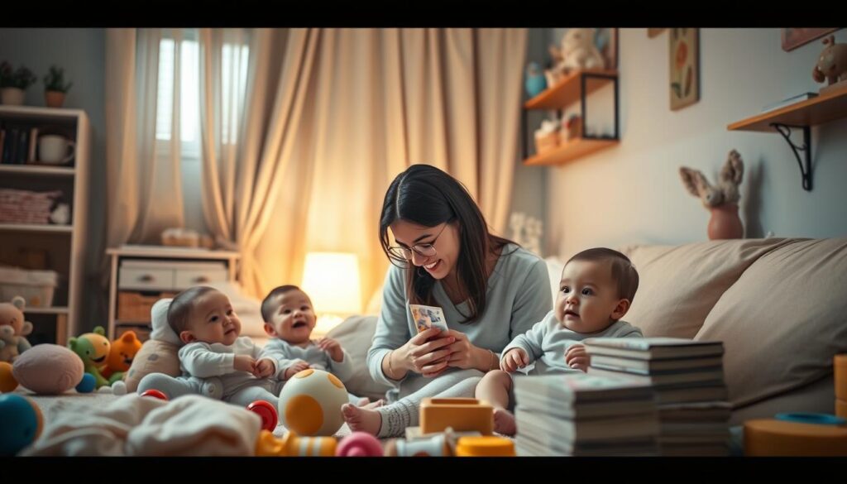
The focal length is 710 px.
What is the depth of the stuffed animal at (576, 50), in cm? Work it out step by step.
Edges: (554, 65), (605, 65)
Real size ≈ 25.1 cm
Size in pixels = 605 − 554 = 51 px
Depth = focal length × real size / size in pixels = 710 × 25.1 / 51 = 349.4 cm
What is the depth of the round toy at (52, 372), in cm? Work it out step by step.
Edges: (11, 369), (84, 369)
Real size ≈ 22.0 cm
Size in pixels = 84 − 11 = 73 px
Depth = focal length × real size / size in pixels = 710 × 22.0 / 73 = 214.0 cm
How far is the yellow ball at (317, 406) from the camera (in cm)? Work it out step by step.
Edges: (278, 401), (349, 401)
Real size ≈ 15.2 cm
Size in pixels = 349 − 278 = 71 px
Depth = focal length × real size / size in pixels = 710 × 15.2 / 71 = 152.0 cm
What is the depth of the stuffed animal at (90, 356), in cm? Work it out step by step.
Edges: (82, 334), (107, 384)
Real size ≈ 20.2 cm
Size in pixels = √((107 − 82)² + (384 − 334)²) = 56 px
Depth = focal length × real size / size in pixels = 710 × 20.2 / 56 = 256.1 cm
